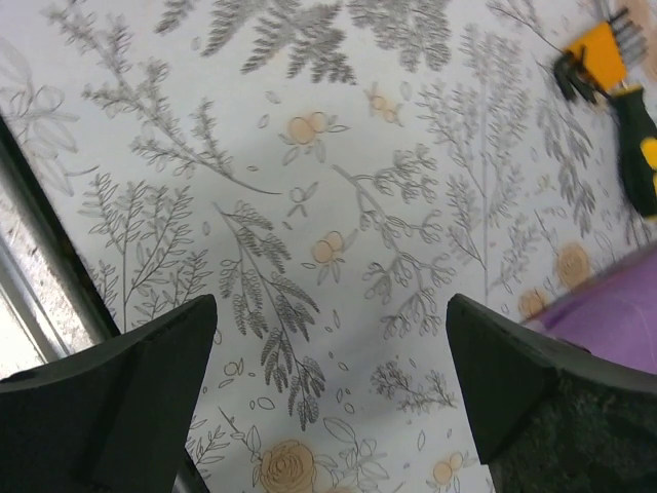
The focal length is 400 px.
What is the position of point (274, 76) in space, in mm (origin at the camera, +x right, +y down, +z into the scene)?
(-26, -80, 183)

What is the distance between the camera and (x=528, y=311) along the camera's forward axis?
0.24 metres

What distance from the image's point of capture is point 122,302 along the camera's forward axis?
0.544 feet

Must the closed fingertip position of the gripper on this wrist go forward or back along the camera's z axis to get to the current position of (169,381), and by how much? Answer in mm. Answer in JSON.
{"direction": "back", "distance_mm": 43}

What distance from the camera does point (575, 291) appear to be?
248 millimetres

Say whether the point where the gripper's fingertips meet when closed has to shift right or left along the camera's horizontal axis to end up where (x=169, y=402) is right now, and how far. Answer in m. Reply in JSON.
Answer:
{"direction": "left", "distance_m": 0.042}

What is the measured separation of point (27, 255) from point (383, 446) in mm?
184

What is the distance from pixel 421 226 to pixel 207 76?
0.12 m

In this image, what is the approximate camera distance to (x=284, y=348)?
0.19 metres

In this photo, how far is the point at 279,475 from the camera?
0.19 meters

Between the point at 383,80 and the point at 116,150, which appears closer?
the point at 116,150

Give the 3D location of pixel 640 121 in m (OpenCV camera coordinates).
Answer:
(0.187, -0.079, 0.242)

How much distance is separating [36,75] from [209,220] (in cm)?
8.5

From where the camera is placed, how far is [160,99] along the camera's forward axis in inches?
6.62

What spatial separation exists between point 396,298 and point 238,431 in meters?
0.10

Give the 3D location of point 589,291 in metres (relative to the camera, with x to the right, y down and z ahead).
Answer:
(0.157, 0.024, 0.242)

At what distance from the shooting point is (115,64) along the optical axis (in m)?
0.16

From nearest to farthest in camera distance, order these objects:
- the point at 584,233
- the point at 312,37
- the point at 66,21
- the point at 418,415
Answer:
the point at 66,21
the point at 312,37
the point at 418,415
the point at 584,233

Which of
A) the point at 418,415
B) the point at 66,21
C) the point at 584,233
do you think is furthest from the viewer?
the point at 584,233

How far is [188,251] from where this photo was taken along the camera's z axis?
174 mm

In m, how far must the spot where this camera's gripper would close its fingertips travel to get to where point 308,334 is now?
0.05

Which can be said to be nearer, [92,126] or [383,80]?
[92,126]

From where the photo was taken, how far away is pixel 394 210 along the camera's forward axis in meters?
0.20

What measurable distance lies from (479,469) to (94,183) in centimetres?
24.6

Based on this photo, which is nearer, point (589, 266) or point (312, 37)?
point (312, 37)

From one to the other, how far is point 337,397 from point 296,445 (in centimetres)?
2.9

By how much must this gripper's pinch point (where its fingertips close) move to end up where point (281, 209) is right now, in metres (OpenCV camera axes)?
(-0.023, -0.038, 0.037)
